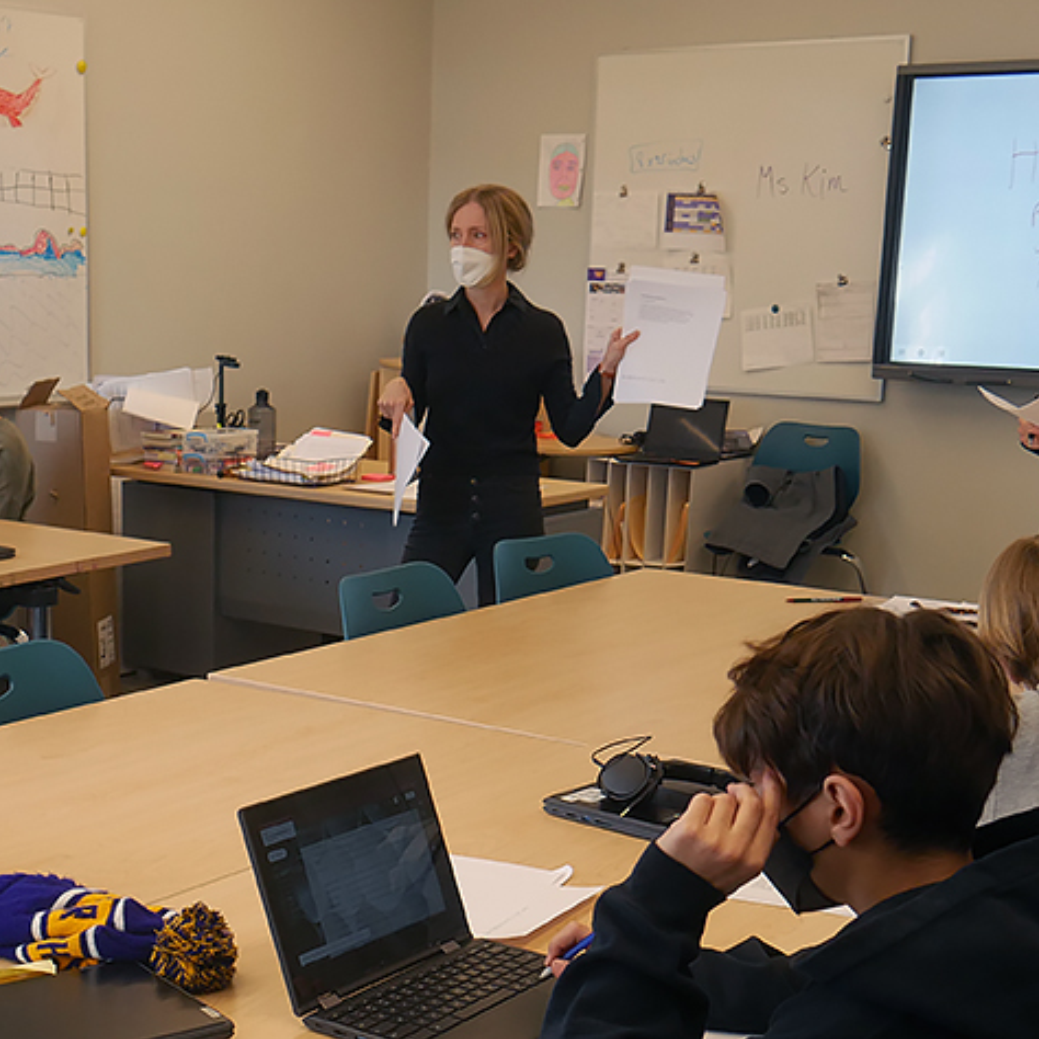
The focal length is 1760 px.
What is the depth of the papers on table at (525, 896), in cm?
203.1
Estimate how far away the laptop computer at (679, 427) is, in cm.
675.8
